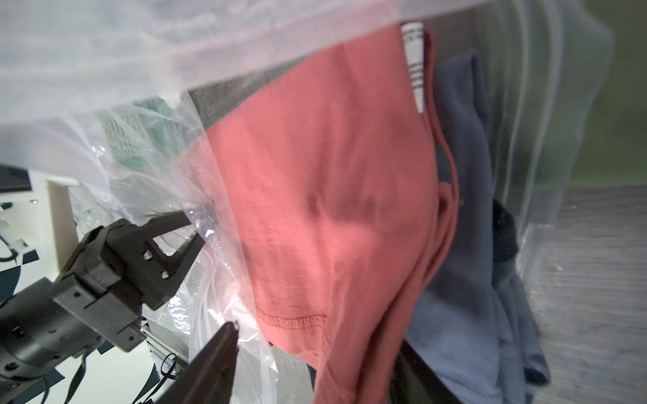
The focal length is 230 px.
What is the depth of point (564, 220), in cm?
10.0
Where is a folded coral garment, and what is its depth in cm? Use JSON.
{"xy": [332, 192], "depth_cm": 11.3}
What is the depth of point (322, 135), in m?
0.113
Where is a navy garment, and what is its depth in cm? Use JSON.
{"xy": [466, 216], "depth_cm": 9.7}
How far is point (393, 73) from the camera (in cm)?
9.0
